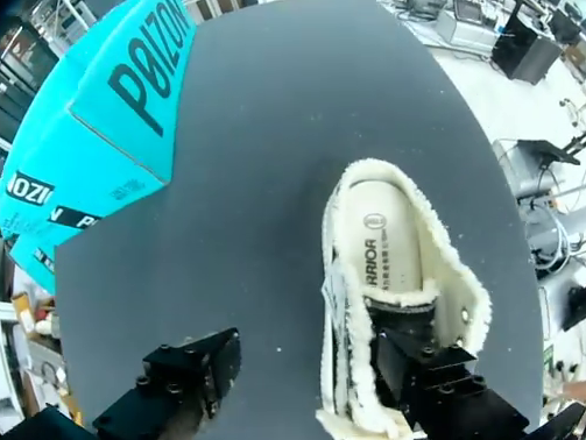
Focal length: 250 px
Tell me how far into the scene the shoe @ x=355, y=346 sits, measured from the camera. approx. 102 millimetres
I want to know how far pixel x=313, y=377 is from the camera. approx. 179 millimetres
Range to pixel x=213, y=248? approx. 223 millimetres
Which sits further from the lens, pixel x=105, y=170 or pixel x=305, y=73? pixel x=305, y=73
If you stretched a string from pixel x=213, y=248 straight to the shoe @ x=355, y=346, how long would it be? approx. 163 millimetres
